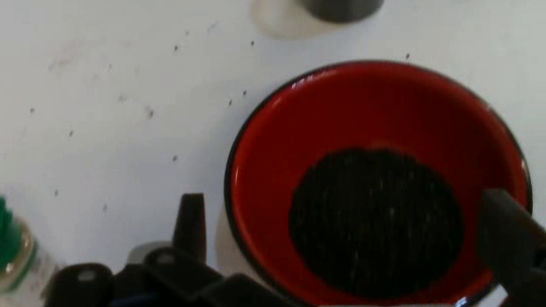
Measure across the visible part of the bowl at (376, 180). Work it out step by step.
Real size ≈ 15.6 cm
Edge pixels: (225, 184), (529, 184)
Size in pixels = 529 − 225 = 304 px
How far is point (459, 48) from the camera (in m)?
0.43
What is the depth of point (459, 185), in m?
0.36
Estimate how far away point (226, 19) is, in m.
0.49
